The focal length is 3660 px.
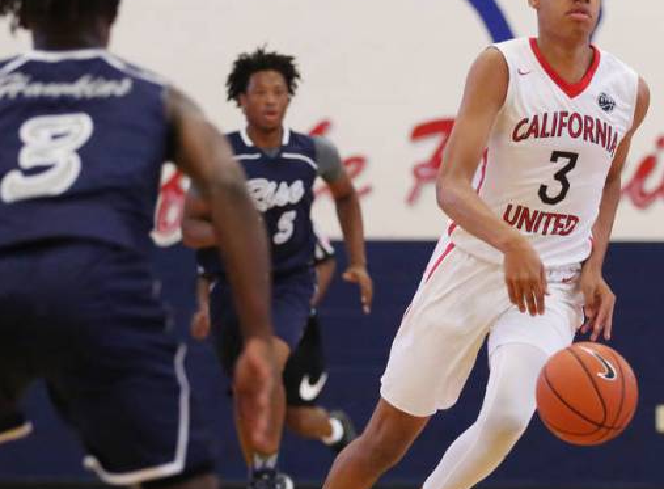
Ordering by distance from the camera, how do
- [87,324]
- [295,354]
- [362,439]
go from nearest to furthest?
[87,324], [362,439], [295,354]

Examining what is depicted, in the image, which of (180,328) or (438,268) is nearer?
(438,268)

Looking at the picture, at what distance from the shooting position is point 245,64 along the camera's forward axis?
17.7m

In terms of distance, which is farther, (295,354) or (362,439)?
(295,354)

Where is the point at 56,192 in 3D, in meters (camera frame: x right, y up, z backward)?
(-0.54, 0.10, -7.16)

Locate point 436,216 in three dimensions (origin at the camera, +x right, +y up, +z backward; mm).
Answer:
(696, 183, -24267)

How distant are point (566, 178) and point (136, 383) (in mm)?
4590

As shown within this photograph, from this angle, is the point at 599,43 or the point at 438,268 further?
the point at 599,43

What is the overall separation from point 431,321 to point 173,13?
13891mm

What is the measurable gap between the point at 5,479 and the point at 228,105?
3091 millimetres

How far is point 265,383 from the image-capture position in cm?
701

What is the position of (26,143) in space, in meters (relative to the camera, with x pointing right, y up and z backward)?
(-0.60, 0.20, -7.24)

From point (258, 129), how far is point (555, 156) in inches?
253

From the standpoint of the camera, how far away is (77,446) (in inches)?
998

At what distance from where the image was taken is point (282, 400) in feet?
53.8

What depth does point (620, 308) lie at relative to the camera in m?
23.8

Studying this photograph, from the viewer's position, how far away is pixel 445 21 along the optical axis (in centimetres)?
2422

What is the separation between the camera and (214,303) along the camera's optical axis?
1772cm

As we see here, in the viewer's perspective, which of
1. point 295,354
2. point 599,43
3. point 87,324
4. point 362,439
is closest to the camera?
point 87,324

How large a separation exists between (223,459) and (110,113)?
1744 centimetres

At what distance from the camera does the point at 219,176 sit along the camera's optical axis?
7222 millimetres

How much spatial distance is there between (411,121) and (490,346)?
12.9 m

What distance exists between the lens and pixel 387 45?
961 inches
